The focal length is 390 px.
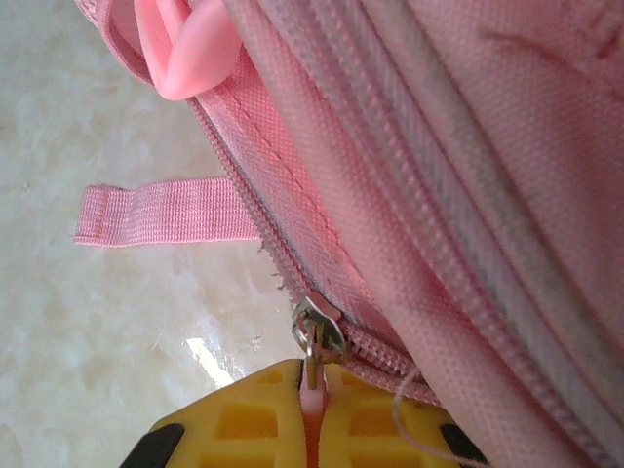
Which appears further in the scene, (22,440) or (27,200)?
(27,200)

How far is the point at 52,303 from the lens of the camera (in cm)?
16.6

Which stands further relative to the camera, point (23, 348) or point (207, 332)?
point (23, 348)

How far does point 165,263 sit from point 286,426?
0.355 feet

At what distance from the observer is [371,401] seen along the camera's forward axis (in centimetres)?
7.1

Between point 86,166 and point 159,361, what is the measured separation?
10.0cm

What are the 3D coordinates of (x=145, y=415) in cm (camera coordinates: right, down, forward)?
(-6.2, 6.6, 14.1)

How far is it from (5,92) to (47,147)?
0.178 ft

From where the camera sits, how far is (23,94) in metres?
0.204

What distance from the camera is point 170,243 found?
0.155 metres

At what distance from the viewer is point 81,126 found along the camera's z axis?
0.186 meters

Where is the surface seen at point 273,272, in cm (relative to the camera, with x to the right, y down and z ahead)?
(-1.4, 1.2, 14.0)

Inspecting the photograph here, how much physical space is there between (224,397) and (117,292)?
0.348 feet

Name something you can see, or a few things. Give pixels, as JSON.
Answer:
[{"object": "small metal slider", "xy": [319, 336]}]

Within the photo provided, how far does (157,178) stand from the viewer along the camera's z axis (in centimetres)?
16.5

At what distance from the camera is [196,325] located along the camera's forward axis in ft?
0.471

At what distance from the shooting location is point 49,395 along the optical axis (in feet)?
0.509

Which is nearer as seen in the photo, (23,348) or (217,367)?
(217,367)
